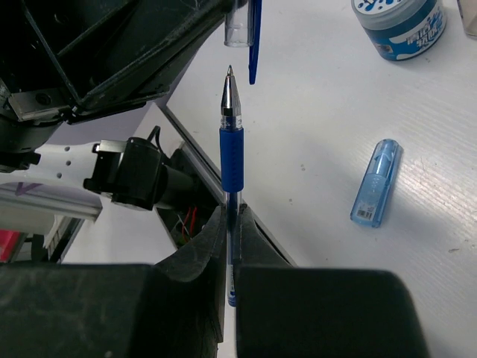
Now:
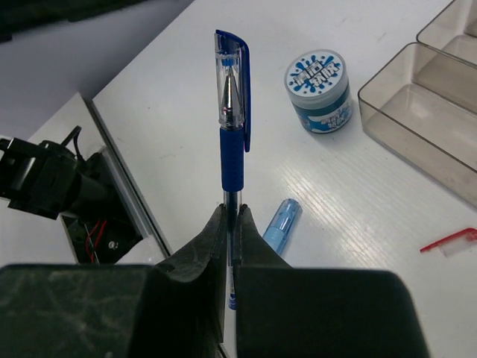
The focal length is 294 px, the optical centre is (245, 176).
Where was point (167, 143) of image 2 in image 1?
hidden
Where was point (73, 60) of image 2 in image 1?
hidden
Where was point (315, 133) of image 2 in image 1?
[401, 60]
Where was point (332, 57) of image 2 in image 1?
out of view
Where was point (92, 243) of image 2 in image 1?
[187, 231]
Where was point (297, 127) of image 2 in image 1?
[376, 61]
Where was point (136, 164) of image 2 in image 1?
[214, 150]
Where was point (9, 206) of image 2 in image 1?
[112, 200]
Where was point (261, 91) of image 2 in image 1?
[326, 39]
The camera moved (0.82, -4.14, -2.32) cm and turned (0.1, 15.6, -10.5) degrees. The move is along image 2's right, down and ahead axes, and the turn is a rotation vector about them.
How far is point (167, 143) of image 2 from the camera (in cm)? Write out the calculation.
In image 1: hidden, so can't triangulate
Estimated depth ≈ 44.8 cm
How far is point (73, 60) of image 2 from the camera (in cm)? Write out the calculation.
In image 1: hidden, so can't triangulate
Estimated depth ≈ 56.4 cm
